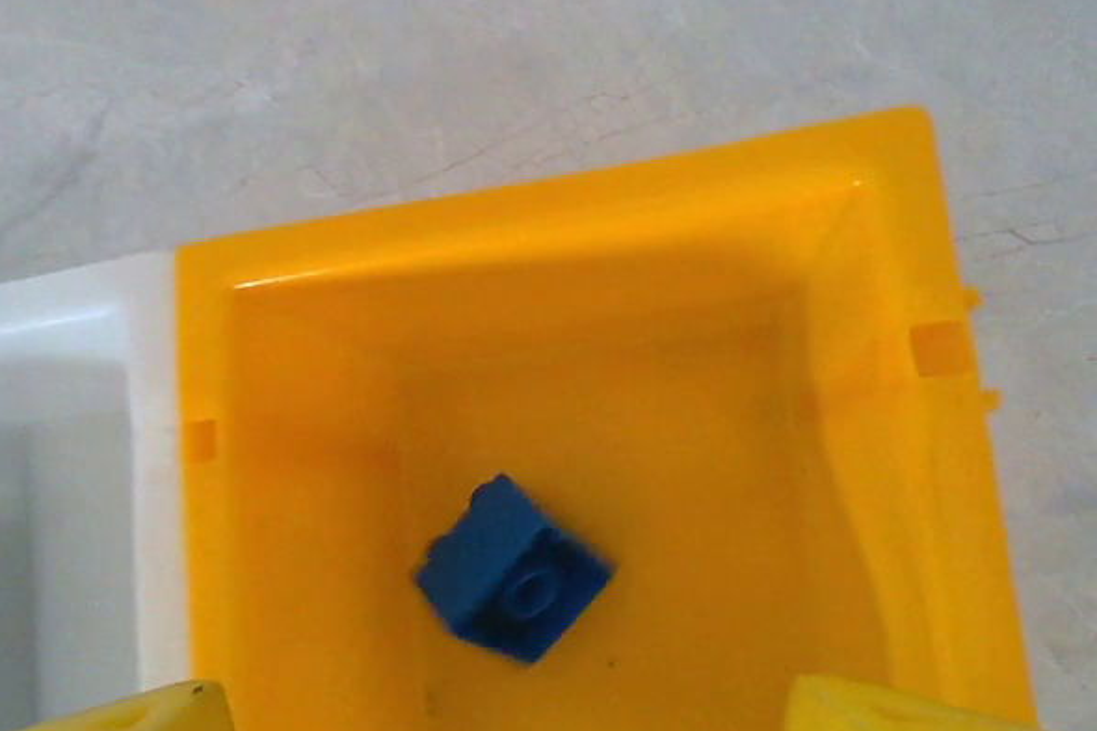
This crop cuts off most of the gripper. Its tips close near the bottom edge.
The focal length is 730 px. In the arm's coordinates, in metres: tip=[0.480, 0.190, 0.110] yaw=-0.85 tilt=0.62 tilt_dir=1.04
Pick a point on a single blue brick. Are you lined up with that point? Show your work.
Single blue brick: pixel (515, 570)
Spot straight below the gripper: (583, 629)
Offset right in the picture ≈ -0.009 m
Offset up in the picture ≈ 0.016 m
Picture right, in the arm's axes = (cos(yaw), sin(yaw)) = (cos(-0.85), sin(-0.85)) = (0.660, -0.751)
Picture up, in the arm's axes = (-sin(yaw), cos(yaw)) = (0.751, 0.660)
Move = offset right × picture right + offset up × picture up = -0.009 × (0.660, -0.751) + 0.016 × (0.751, 0.660) = (0.006, 0.017) m
Target = tip + move = (0.480, 0.190) + (0.006, 0.017) = (0.486, 0.207) m
Distance to move = √(0.006² + 0.017²) = 0.018 m
Lined up (within 0.02 m)? 0.018 < 0.02, so yes
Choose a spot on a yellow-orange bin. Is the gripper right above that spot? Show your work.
Yellow-orange bin: pixel (540, 253)
Spot straight below the gripper: (583, 629)
Offset right in the picture ≈ 0.003 m
Offset up in the picture ≈ 0.068 m
Picture right, in the arm's axes = (cos(yaw), sin(yaw)) = (cos(-0.85), sin(-0.85)) = (0.660, -0.751)
Picture up, in the arm's axes = (-sin(yaw), cos(yaw)) = (0.751, 0.660)
Move = offset right × picture right + offset up × picture up = 0.003 × (0.660, -0.751) + 0.068 × (0.751, 0.660) = (0.053, 0.043) m
Target = tip + move = (0.480, 0.190) + (0.053, 0.043) = (0.533, 0.233) m
Distance to move = √(0.053² + 0.043²) = 0.068 m
Lined up (within 0.02 m)? 0.068 ≥ 0.02, so no
